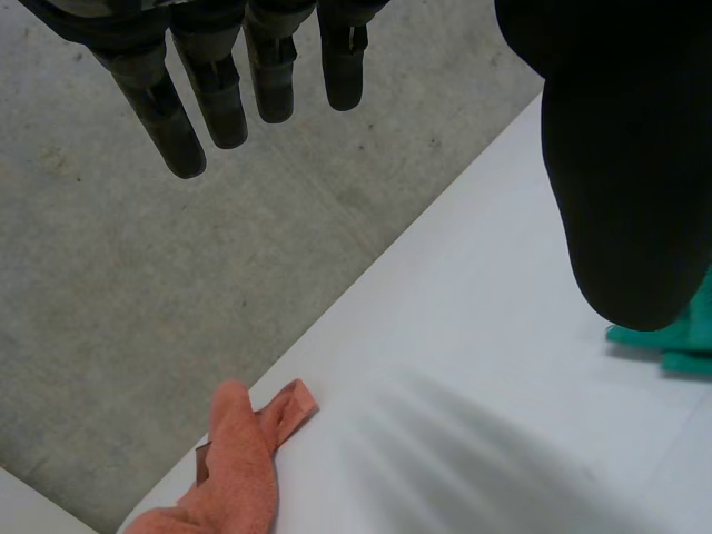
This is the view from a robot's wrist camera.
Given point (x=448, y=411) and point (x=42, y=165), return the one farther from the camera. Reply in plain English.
Looks like point (x=42, y=165).

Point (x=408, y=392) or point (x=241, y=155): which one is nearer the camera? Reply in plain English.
It's point (x=408, y=392).

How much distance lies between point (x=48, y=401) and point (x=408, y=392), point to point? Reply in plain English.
Just about 50.9 centimeters.

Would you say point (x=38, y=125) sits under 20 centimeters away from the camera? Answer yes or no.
no

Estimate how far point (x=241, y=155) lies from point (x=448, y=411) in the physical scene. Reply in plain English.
~49.5 centimeters

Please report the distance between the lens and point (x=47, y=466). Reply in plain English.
Around 58.0 centimeters.

